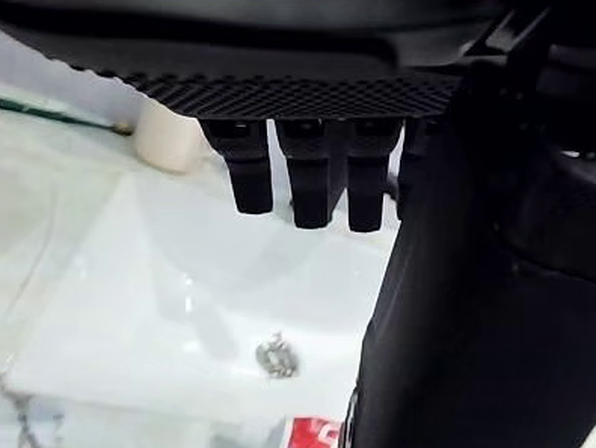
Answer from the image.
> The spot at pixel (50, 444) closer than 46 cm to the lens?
yes
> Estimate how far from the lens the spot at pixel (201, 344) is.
54.0 cm
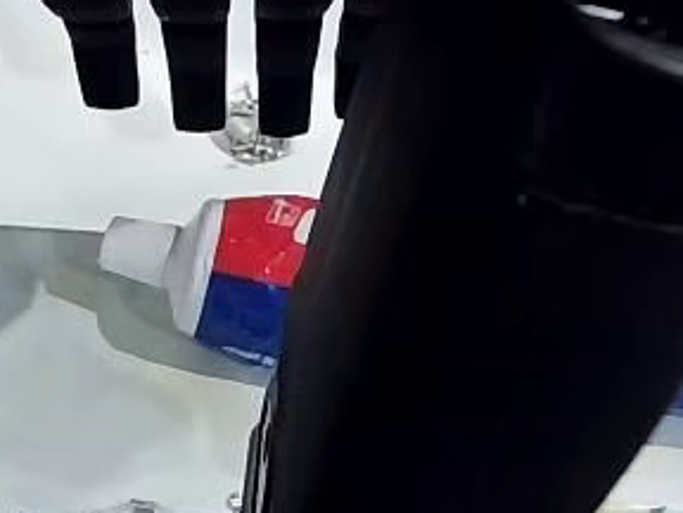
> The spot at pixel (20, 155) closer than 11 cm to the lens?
no
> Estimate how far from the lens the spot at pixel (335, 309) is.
5.3 cm
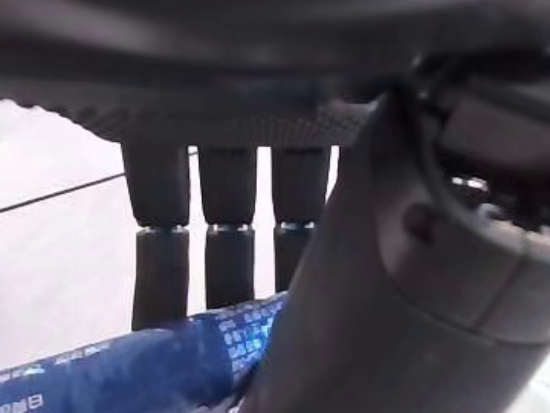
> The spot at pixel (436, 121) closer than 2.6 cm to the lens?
no
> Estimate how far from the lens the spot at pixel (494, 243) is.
4.8 cm
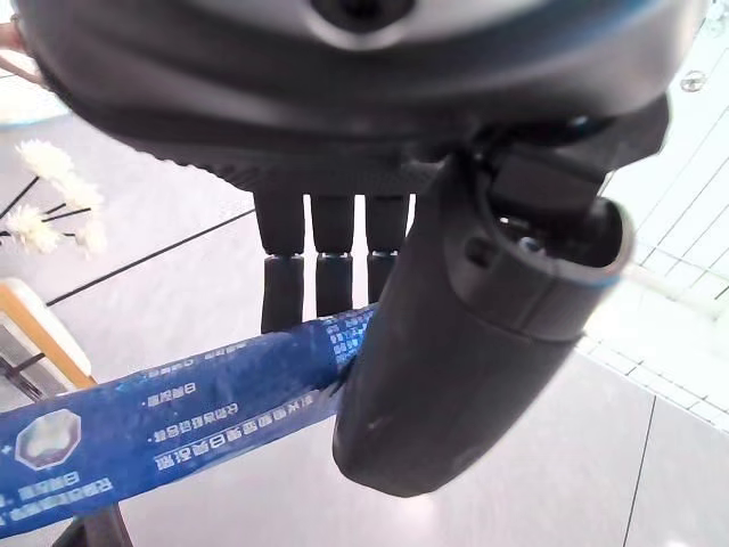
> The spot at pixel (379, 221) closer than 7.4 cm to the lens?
no
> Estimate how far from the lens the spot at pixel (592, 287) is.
5.0 cm
